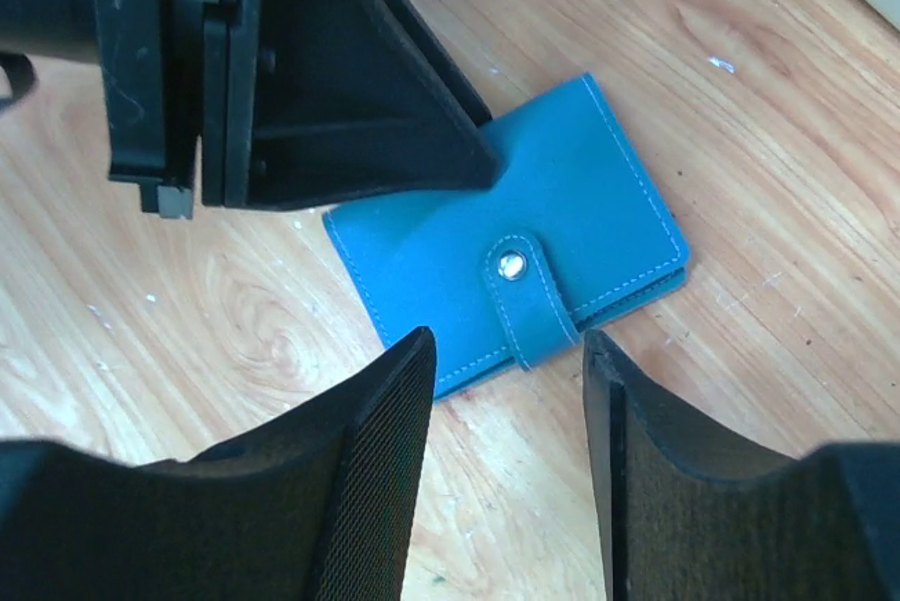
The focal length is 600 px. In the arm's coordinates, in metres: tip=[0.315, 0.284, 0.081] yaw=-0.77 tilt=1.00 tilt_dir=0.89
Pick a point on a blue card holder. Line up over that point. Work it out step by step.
Blue card holder: pixel (507, 265)
Where the gripper would land: (529, 343)
Gap right in the image ≈ -0.007 m
Gap up in the image ≈ 0.025 m
Image right, in the arm's axes = (cos(yaw), sin(yaw)) = (cos(-0.77), sin(-0.77)) = (0.718, -0.696)
Image up, in the arm's axes = (-sin(yaw), cos(yaw)) = (0.696, 0.718)
Move = gap right × image right + gap up × image up = -0.007 × (0.718, -0.696) + 0.025 × (0.696, 0.718) = (0.012, 0.023) m
New position = tip + move = (0.315, 0.284) + (0.012, 0.023) = (0.327, 0.307) m
Distance to move = √(0.012² + 0.023²) = 0.026 m
Lined up already (within 0.02 m)? 0.026 ≥ 0.02, so no
